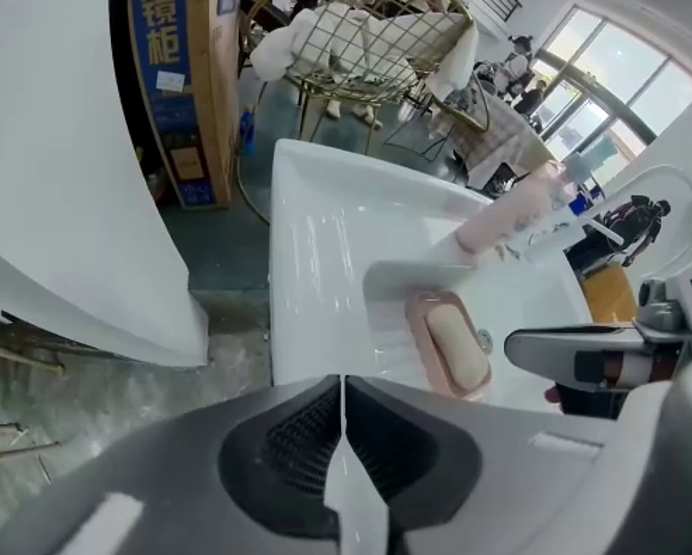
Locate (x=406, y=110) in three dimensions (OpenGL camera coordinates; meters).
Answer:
(0.719, 1.965, -2.065)

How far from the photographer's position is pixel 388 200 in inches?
8.40

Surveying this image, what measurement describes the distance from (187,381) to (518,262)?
1.049 m

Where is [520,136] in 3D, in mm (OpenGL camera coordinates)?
(904, 721, -796)

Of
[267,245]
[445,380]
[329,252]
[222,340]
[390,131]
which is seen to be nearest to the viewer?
[329,252]

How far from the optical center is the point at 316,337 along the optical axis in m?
0.120

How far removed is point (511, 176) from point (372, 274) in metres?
1.782

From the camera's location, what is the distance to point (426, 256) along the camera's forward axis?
210 mm

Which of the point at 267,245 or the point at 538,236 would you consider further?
the point at 267,245

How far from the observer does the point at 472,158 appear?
3.687ft

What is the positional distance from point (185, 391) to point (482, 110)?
1828 mm

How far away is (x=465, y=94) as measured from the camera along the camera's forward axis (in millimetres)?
801

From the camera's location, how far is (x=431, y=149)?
1.732 m

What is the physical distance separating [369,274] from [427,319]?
0.089 m

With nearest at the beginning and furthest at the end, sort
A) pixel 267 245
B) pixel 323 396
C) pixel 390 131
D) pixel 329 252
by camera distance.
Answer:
pixel 323 396, pixel 329 252, pixel 267 245, pixel 390 131

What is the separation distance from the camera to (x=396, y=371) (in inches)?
7.60

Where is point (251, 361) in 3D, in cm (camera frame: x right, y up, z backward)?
(-37.3, -33.8, -77.3)

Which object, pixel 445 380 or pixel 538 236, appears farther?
pixel 538 236

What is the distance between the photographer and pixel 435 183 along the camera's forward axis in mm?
230

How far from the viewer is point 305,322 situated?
4.73 inches

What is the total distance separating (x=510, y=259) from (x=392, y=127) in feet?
6.298

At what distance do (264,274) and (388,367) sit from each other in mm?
542

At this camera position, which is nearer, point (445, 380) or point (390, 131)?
point (445, 380)
